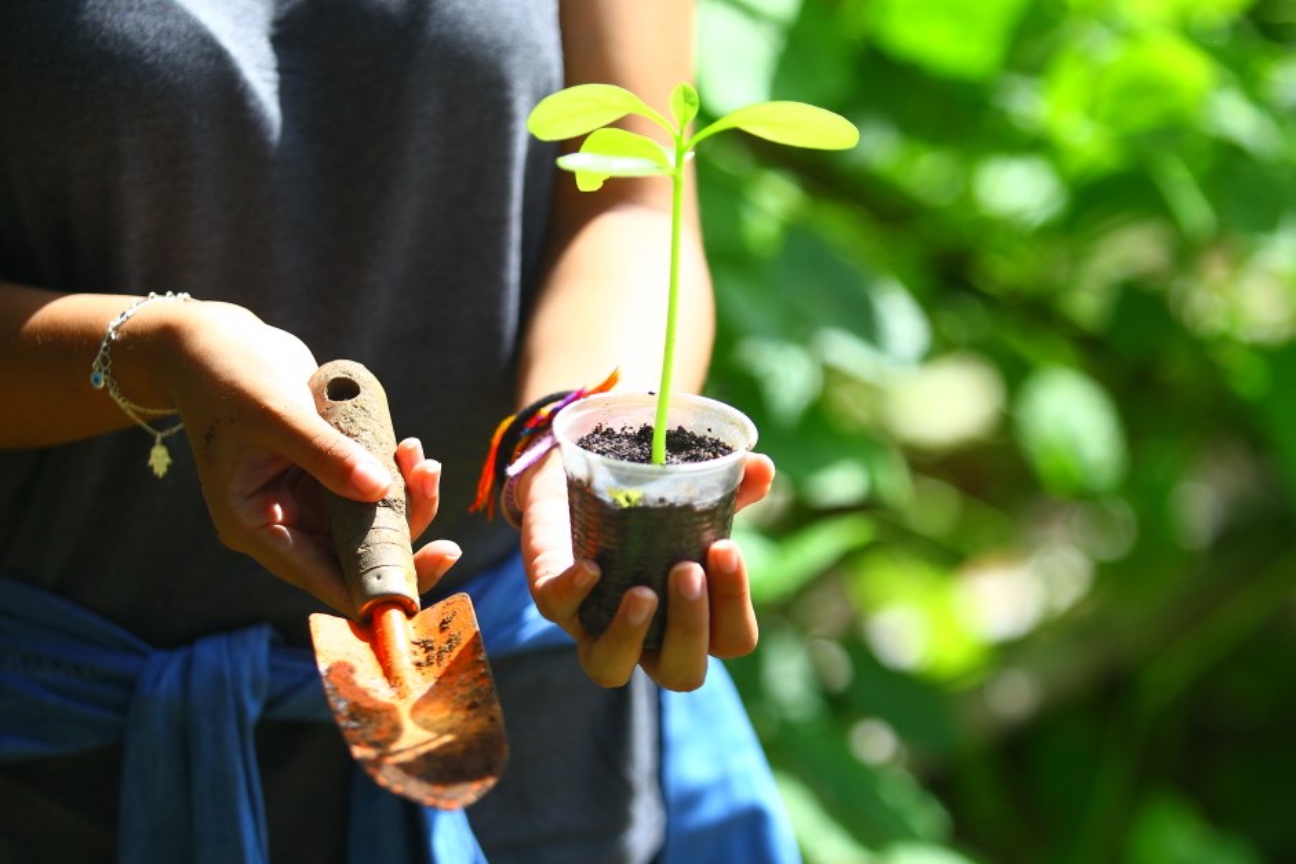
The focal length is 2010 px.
Relative to the camera, the garden trowel sits at a depth of 0.67 m.
To grasp the garden trowel, the gripper must open about 0.05 m.
The green seedling has a width of 0.12 m.
The colorful woven bracelet at (523, 448) sits 0.74 m from the camera.
In camera coordinates, the green seedling has a depth of 0.67 m.
Edge to edge, the clear plastic cup spans 0.06 m.
